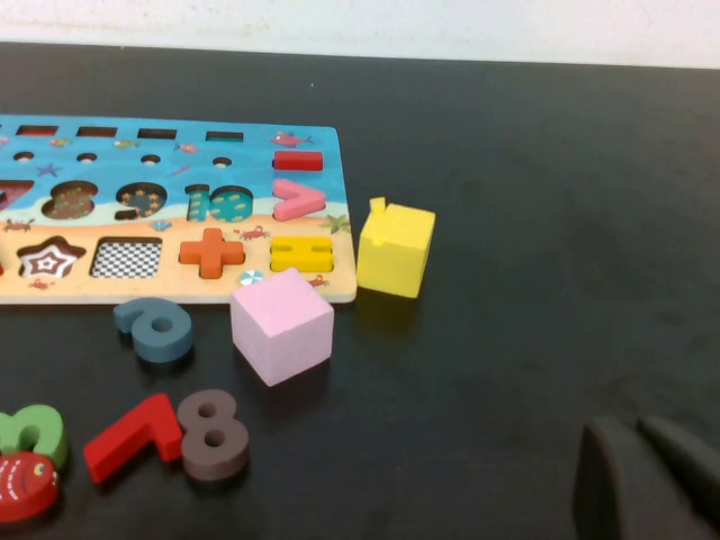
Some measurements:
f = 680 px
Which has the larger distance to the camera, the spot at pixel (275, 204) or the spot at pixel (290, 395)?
The spot at pixel (275, 204)
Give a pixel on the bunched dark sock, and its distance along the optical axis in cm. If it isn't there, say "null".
null
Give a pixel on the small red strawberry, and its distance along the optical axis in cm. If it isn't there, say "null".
null
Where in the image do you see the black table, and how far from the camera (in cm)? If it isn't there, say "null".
(539, 146), 46 centimeters
